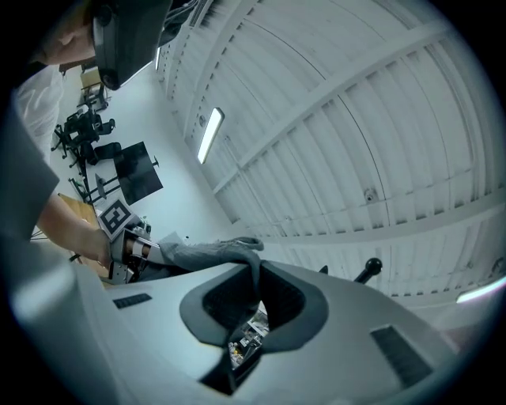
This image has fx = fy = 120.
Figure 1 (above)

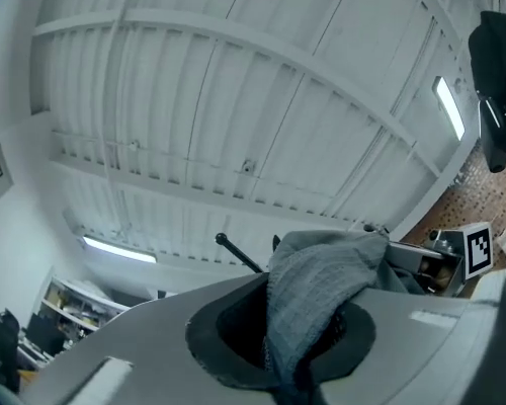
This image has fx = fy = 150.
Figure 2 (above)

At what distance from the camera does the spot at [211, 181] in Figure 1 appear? about 2.9 meters
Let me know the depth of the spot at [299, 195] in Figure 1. about 1.5 meters
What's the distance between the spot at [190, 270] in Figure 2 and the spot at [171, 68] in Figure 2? about 2.7 meters
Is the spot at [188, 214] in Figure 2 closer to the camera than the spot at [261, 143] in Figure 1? no
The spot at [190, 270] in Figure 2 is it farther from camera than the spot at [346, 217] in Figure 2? yes
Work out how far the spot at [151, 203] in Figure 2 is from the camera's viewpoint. about 1.8 meters
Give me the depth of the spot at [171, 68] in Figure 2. about 0.9 meters
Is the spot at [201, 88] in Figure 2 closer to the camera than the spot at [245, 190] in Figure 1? yes
